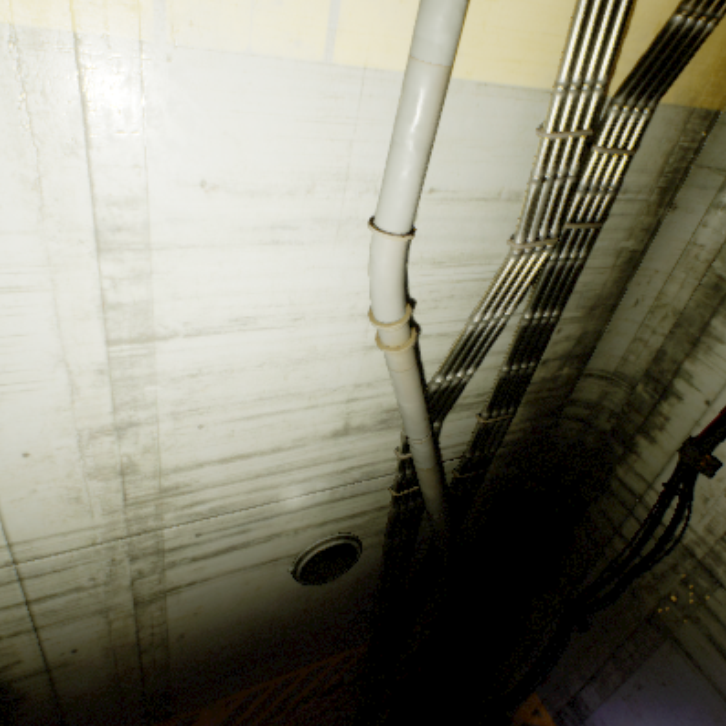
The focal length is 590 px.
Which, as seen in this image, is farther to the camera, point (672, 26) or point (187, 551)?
point (187, 551)

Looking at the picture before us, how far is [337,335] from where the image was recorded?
454 cm

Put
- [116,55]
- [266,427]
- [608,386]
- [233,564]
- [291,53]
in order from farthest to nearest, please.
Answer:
[608,386] > [233,564] > [266,427] > [291,53] > [116,55]

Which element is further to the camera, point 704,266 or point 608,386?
point 608,386

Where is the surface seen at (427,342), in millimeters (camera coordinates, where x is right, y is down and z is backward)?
(553, -166, -5037)

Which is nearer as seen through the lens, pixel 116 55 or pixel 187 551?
pixel 116 55

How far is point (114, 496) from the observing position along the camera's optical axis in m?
4.57

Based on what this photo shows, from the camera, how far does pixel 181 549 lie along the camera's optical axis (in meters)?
5.34

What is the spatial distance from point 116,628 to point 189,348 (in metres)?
3.37

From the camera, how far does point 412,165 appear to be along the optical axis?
358cm

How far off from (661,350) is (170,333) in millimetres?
4833

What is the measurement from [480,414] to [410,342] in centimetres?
189

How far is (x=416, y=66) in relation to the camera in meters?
3.29

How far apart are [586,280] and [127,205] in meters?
4.01

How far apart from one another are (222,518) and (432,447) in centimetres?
207

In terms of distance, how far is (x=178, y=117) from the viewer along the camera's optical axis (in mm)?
3128

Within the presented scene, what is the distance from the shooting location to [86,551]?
4.82 m

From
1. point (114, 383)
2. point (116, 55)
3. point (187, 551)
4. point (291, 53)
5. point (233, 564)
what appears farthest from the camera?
point (233, 564)

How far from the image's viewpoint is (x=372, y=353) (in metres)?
4.83

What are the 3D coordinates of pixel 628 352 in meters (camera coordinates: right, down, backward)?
(2.86, -0.11, -6.26)

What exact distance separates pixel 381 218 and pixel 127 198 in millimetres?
1511

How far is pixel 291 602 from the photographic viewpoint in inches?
269

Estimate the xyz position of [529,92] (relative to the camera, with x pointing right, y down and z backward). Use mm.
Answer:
(1107, -1789, -3942)
